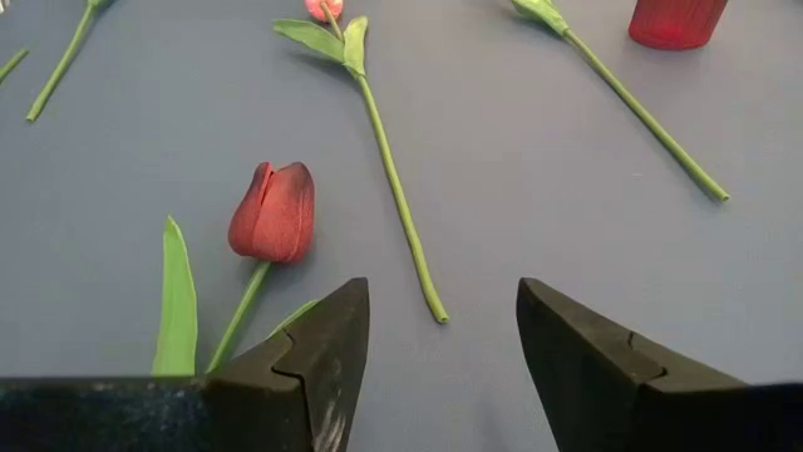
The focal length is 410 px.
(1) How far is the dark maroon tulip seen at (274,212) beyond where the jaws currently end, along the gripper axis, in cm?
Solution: 6.5 cm more.
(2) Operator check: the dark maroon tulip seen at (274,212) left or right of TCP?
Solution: My answer: left.
